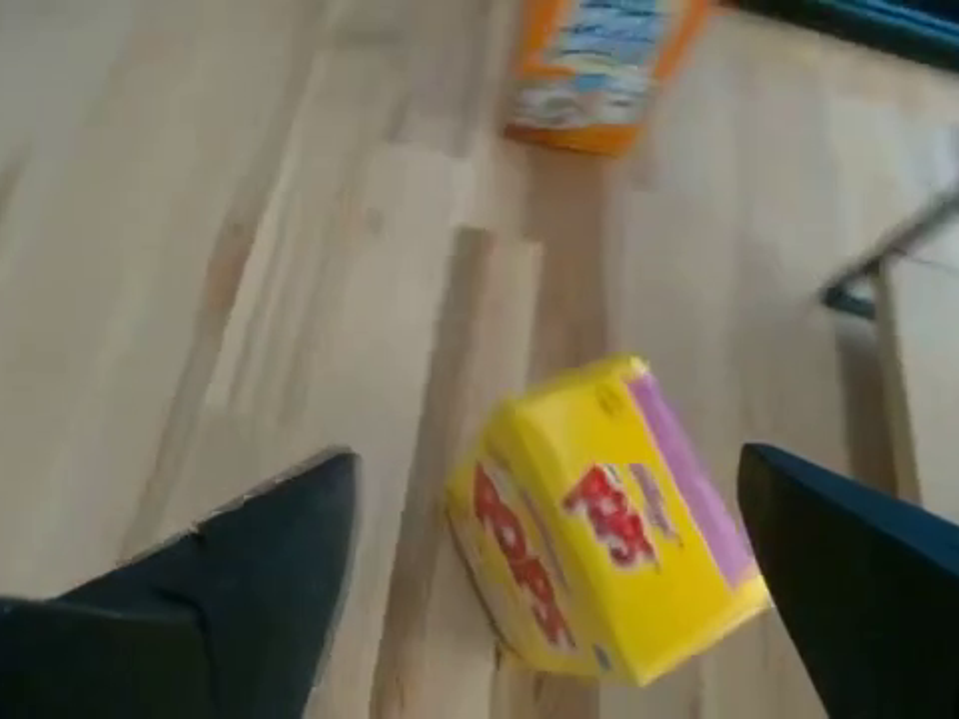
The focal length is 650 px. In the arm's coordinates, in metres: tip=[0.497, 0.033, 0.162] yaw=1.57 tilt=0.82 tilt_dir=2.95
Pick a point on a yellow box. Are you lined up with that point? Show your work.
Yellow box: at (614, 524)
Spot straight below the gripper: (437, 584)
Gap right in the image ~ 0.025 m
Gap up in the image ~ 0.000 m
Image right, in the arm's axes = (cos(yaw), sin(yaw)) = (cos(1.57), sin(1.57)) = (0.001, 1.000)
Image up, in the arm's axes = (-sin(yaw), cos(yaw)) = (-1.000, 0.001)
Move = gap right * image right + gap up * image up = 0.025 * (0.001, 1.000) + 0.000 * (-1.000, 0.001) = (0.000, 0.025) m
Goal = tip + move = (0.497, 0.033) + (0.000, 0.025) = (0.497, 0.058) m
Distance to move = sqrt(0.000**2 + 0.025**2) = 0.025 m
Lined up (within 0.02 m)? 0.025 >= 0.02, so no
